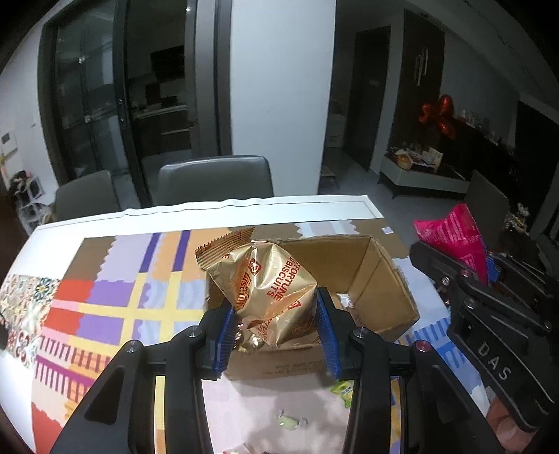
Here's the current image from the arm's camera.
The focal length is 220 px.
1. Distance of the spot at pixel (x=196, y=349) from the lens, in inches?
Maybe 2.6 in.
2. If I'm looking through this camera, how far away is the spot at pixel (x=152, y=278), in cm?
40.1 cm or so.
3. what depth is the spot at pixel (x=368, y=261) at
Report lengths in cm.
About 30.9 cm from the camera.
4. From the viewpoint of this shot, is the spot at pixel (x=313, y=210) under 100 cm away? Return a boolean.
true
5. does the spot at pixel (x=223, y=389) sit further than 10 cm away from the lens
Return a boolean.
true
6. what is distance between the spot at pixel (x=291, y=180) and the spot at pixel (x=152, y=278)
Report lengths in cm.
~121.6 cm
